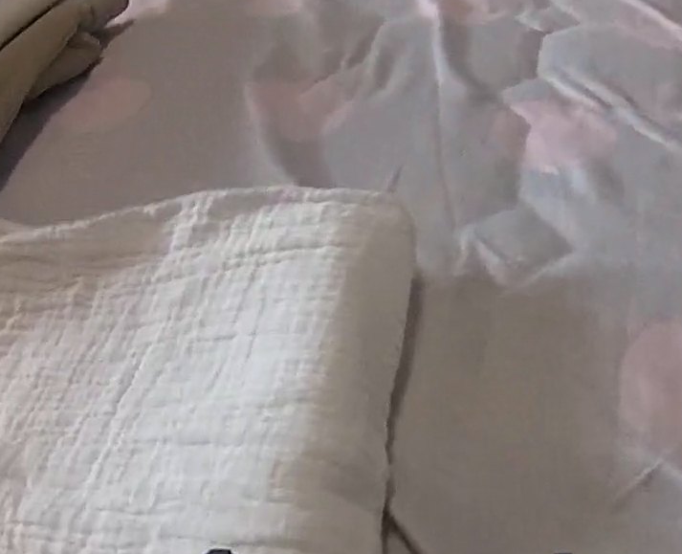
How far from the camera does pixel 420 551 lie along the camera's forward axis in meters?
0.214

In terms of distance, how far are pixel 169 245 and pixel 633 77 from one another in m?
0.305

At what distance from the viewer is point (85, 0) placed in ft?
1.707

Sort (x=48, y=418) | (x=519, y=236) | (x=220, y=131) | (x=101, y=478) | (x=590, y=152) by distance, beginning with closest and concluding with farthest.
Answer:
(x=101, y=478), (x=48, y=418), (x=519, y=236), (x=590, y=152), (x=220, y=131)

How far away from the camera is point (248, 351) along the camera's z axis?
0.246 metres

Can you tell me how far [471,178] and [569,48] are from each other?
0.170 m

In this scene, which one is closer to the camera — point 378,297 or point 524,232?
point 378,297

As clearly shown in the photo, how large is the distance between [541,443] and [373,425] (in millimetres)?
62

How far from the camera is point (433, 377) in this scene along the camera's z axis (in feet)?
0.878

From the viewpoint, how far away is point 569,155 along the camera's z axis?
36.1 cm

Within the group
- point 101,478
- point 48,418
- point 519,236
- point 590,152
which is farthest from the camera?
point 590,152

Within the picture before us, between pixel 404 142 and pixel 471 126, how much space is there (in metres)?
0.039

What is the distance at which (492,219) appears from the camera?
0.330 meters

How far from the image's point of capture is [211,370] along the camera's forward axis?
246 mm

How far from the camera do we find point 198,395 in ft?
0.785

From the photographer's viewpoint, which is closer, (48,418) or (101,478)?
(101,478)

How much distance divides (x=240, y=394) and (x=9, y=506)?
0.304 feet

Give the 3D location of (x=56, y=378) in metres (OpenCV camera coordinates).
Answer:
(-0.112, 0.036, 0.263)

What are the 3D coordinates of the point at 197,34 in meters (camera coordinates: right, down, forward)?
(-0.113, -0.191, 0.530)

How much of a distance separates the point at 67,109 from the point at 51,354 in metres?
0.263

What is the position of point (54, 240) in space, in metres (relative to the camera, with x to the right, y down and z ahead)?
(-0.126, -0.019, 0.296)

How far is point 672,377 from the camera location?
25.1 centimetres

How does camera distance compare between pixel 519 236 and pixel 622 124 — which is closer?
pixel 519 236
